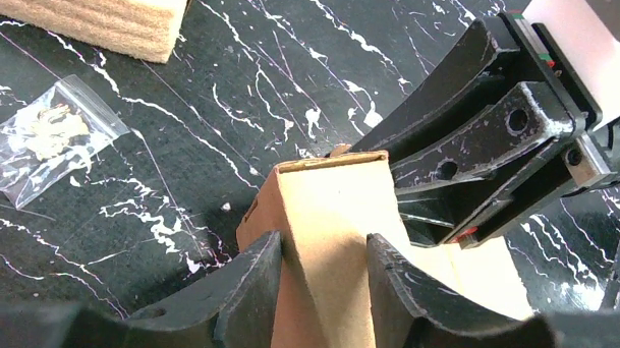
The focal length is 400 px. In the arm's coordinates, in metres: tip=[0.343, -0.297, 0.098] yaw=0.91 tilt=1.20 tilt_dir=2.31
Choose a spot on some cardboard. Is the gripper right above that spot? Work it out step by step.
Cardboard: pixel (327, 203)
Spot straight below the gripper: (322, 243)
Gap right in the picture ≈ 0.000 m
Gap up in the picture ≈ 0.015 m
Picture right, in the arm's axes = (cos(yaw), sin(yaw)) = (cos(0.91), sin(0.91)) = (0.614, 0.790)
Picture up, in the arm's axes = (-sin(yaw), cos(yaw)) = (-0.790, 0.614)
Move = gap right * picture right + gap up * picture up = 0.000 * (0.614, 0.790) + 0.015 * (-0.790, 0.614) = (-0.012, 0.009) m
Target = tip + move = (0.343, -0.297) + (-0.012, 0.009) = (0.331, -0.288) m
Distance to move = sqrt((-0.012)^2 + 0.009^2) = 0.015 m
Lined up (within 0.02 m)? 0.015 < 0.02, so yes
